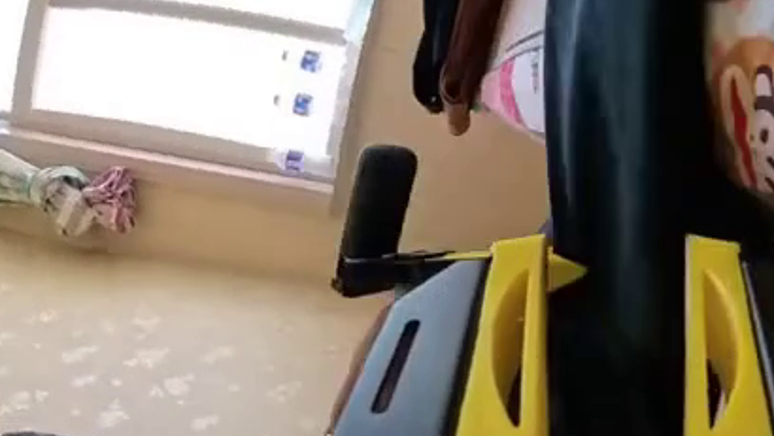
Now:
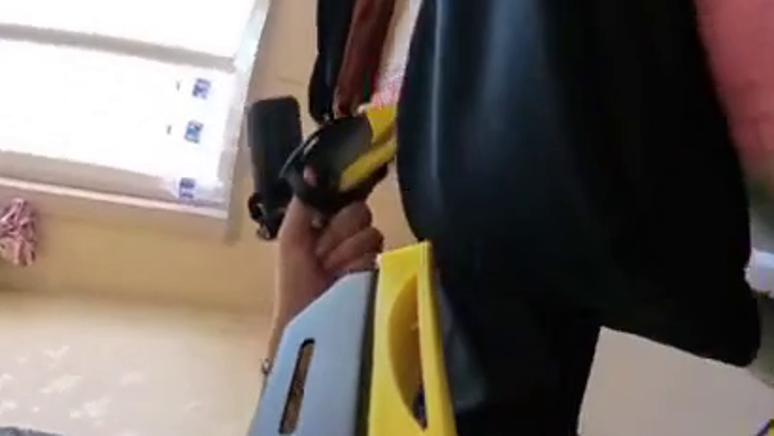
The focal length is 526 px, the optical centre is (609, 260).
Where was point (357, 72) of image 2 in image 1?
[468, 47]
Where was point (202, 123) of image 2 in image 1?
[311, 96]
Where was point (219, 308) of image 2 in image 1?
[323, 283]
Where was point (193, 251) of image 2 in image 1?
[297, 225]
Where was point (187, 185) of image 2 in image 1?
[294, 158]
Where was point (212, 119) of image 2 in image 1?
[321, 92]
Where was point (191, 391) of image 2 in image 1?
[285, 360]
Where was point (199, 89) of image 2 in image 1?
[307, 61]
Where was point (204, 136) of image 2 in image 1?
[313, 109]
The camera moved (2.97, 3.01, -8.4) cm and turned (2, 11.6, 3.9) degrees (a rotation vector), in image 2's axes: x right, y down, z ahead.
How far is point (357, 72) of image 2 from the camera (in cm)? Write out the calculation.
In image 1: (468, 47)
Lens distortion: too large to triangulate
Depth by eye ~ 86.4 cm
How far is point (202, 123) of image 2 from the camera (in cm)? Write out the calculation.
In image 1: (311, 96)
Lens distortion: too large to triangulate
Depth by eye ~ 155.9 cm
